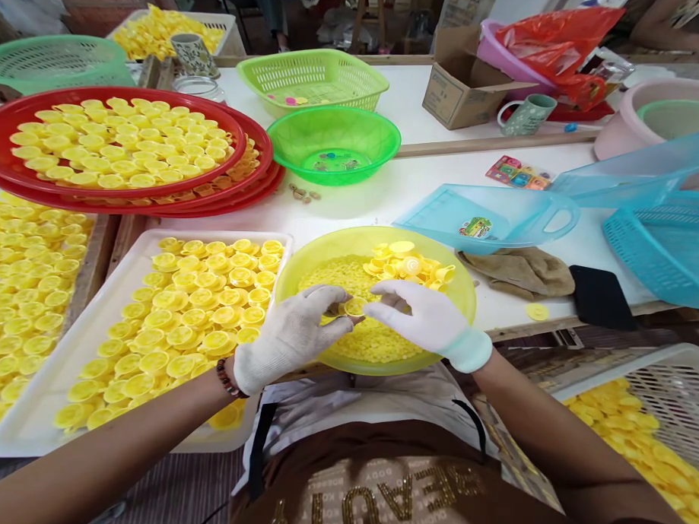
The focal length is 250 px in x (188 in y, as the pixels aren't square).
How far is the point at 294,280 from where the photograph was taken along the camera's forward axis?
38.4 centimetres

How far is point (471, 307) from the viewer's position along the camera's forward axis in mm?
344

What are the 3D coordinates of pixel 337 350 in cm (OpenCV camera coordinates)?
(-1.5, 15.5, 33.2)

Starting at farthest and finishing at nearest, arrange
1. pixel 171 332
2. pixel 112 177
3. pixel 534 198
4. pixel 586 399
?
pixel 586 399
pixel 534 198
pixel 112 177
pixel 171 332

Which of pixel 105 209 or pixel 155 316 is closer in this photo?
pixel 155 316

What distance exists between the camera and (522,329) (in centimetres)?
38.8

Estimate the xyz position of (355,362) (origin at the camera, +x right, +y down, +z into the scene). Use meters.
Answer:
(0.009, 0.168, 0.315)

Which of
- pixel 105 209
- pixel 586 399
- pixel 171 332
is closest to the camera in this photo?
pixel 171 332

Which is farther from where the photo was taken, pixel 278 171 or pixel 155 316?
pixel 278 171

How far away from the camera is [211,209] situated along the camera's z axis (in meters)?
0.485

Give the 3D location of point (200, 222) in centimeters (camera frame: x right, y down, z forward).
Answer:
(-30.3, -10.7, 53.1)

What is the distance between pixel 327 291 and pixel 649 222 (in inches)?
23.65

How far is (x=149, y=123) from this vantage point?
0.457m

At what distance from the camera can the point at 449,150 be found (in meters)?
0.646

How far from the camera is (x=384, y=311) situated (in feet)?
0.880

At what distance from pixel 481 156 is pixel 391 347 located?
77.6cm

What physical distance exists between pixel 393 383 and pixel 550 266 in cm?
41.9

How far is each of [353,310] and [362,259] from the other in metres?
0.172

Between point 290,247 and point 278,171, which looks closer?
point 290,247

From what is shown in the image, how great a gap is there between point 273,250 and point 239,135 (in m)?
0.292

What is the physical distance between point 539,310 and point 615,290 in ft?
0.490

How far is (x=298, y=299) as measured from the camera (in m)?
0.264

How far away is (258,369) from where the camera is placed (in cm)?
23.6
